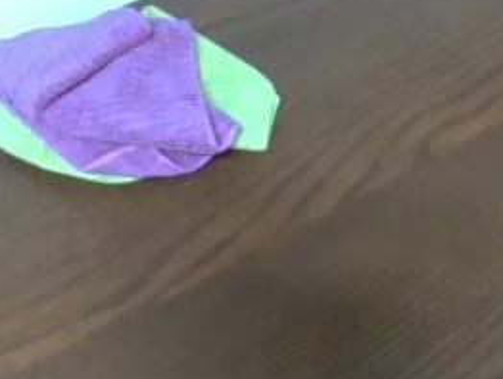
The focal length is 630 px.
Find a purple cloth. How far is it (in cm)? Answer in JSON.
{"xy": [98, 83], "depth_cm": 45.2}
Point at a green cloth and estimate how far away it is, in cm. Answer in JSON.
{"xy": [239, 89], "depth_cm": 48.5}
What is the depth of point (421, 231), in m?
0.41
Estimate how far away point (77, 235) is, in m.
0.45
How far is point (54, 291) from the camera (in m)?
0.43
